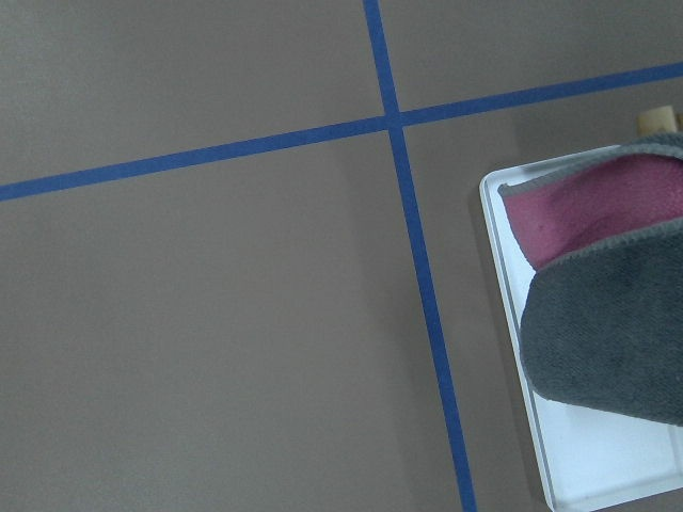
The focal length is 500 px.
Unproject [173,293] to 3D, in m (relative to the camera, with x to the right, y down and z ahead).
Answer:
(-0.111, 0.023, 0.327)

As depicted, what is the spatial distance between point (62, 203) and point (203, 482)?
0.205 m

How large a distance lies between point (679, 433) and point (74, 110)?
0.464 meters

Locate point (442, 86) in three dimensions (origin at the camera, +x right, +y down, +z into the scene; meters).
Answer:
(0.068, -0.117, 0.337)

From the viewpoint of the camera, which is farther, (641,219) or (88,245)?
(88,245)

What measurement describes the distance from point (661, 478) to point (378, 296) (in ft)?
0.768

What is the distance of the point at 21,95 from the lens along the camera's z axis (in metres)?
0.322

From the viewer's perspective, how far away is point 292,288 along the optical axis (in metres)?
0.331

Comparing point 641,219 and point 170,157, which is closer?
point 641,219

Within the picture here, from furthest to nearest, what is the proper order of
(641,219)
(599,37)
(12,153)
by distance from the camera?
1. (599,37)
2. (12,153)
3. (641,219)

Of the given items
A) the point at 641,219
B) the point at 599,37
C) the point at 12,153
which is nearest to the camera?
the point at 641,219

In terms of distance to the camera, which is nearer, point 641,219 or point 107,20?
point 641,219

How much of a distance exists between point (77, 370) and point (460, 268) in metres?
0.262

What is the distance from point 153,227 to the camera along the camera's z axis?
32.6 centimetres

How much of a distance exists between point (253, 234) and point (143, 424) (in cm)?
14.4

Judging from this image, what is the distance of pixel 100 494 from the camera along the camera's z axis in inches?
12.75

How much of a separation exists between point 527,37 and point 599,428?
27.3cm

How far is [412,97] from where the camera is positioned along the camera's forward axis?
1.103 feet

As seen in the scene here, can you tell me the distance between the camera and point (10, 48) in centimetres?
32.2

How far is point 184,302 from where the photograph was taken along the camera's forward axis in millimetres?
327

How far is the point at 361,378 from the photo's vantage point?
1.094 feet

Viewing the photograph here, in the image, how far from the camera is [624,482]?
1.115 feet

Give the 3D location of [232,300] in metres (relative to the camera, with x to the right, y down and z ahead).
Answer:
(-0.073, 0.027, 0.329)
